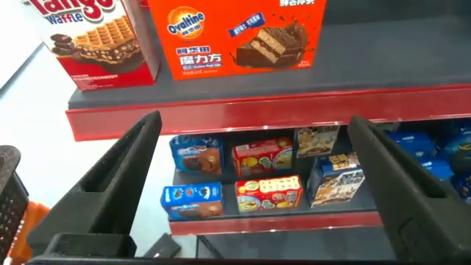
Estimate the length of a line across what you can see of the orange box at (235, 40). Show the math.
Real size ≈ 16.4 cm
Edge pixels: (160, 40), (317, 40)
Size in the image = 317 - 160 = 157 px
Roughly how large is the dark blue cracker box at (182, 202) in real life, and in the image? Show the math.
Real size ≈ 12.9 cm
Edge pixels: (161, 204), (221, 199)
Size in the image = sqrt((221 - 161)^2 + (204 - 199)^2) = 60 px
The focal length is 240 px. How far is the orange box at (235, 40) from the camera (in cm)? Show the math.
Distance from the camera = focal length * real size / size in the image = 240 * 16.4 / 157 = 25.1 cm
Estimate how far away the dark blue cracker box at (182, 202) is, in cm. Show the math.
Distance from the camera = focal length * real size / size in the image = 240 * 12.9 / 60 = 51.6 cm
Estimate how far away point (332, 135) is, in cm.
60.1
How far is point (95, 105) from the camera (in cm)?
26.9
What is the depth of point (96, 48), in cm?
24.1
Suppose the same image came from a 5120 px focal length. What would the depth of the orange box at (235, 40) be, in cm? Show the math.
Distance from the camera = focal length * real size / size in the image = 5120 * 16.4 / 157 = 534.8 cm
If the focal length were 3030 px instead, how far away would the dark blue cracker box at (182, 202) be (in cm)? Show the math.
Distance from the camera = focal length * real size / size in the image = 3030 * 12.9 / 60 = 651.5 cm
